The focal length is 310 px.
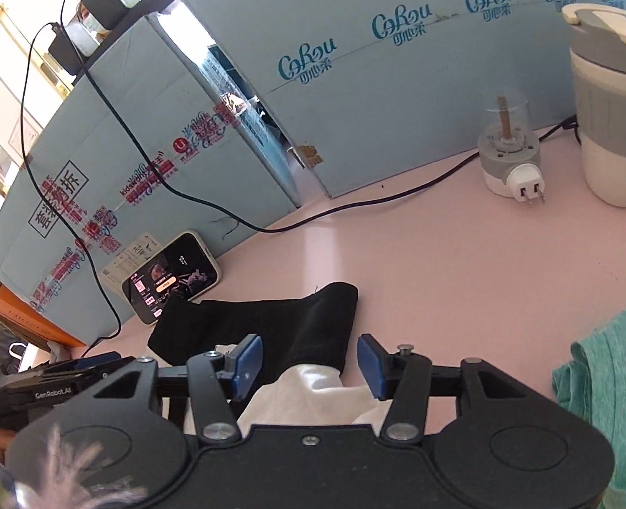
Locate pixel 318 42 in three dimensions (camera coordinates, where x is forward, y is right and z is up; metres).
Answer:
(0.213, 0.005, 0.176)

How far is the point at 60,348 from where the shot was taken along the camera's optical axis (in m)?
0.49

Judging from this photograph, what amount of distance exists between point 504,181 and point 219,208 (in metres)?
0.28

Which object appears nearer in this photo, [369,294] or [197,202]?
[369,294]

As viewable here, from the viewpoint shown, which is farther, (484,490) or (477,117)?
(477,117)

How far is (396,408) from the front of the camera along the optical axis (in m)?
0.06

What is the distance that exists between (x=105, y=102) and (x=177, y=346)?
261mm

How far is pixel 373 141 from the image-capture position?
0.28 m

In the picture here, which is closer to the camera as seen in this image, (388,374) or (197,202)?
(388,374)

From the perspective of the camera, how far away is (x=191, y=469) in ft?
0.14

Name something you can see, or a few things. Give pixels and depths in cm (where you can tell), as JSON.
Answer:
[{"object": "plug adapter", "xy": [510, 161], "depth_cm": 19.5}, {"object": "green cloth", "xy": [600, 383]}, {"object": "grey-white cup", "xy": [613, 110]}]

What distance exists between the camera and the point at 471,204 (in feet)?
0.79

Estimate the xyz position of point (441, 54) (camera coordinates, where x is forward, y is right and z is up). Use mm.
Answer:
(209, 110, 173)

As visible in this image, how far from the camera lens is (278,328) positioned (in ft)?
0.82

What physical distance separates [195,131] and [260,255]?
154mm

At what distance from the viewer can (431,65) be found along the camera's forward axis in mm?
218

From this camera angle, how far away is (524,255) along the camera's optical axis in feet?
0.61

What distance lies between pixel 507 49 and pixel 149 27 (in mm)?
320
